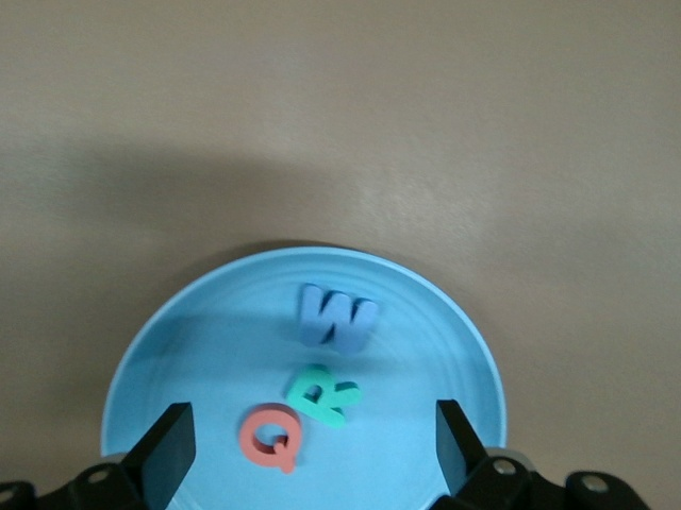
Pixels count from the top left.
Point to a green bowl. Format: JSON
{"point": null}
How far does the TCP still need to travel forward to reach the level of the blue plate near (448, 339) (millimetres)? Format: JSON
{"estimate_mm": 50}
